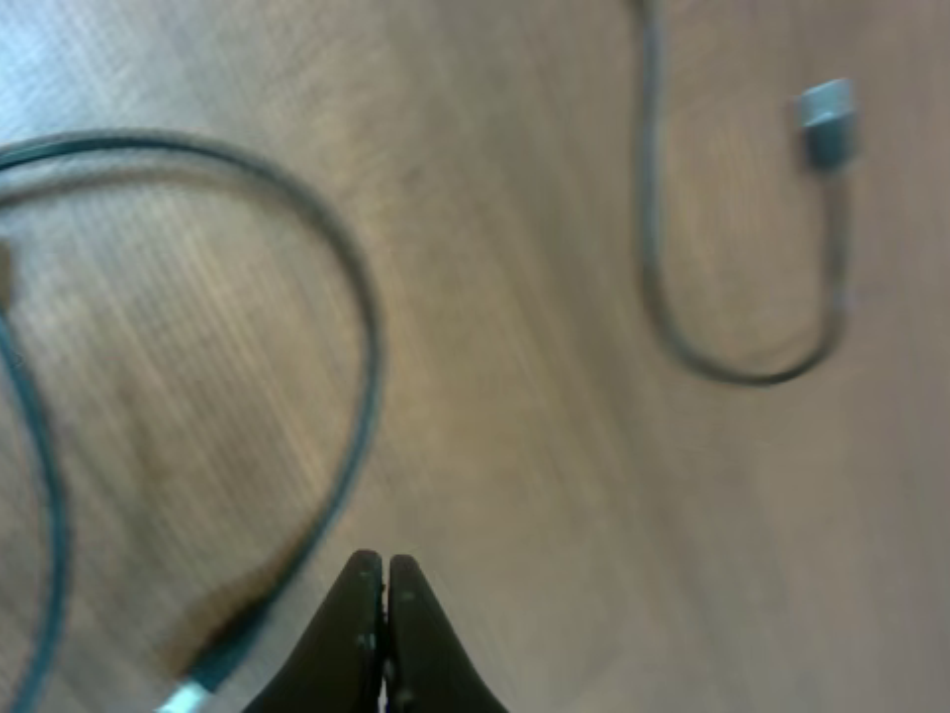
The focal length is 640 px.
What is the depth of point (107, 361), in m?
0.131
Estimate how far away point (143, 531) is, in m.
0.137
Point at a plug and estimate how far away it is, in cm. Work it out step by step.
Pixel: (828, 109)
Edge pixels: (827, 84), (827, 171)
Apparent size = 171 - 84 = 87 px
True size ≈ 3.2 cm
Distance = focal length · true size / apparent size = 640 · 3.2 / 87 = 23.5 cm
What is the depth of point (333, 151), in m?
0.150
